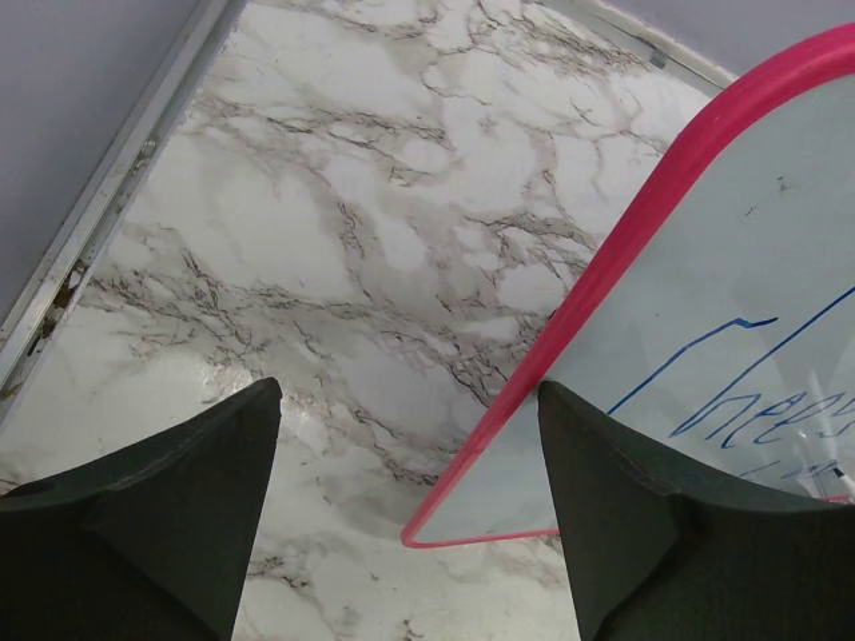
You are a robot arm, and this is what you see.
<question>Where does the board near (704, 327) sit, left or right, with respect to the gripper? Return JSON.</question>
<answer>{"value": "right"}</answer>
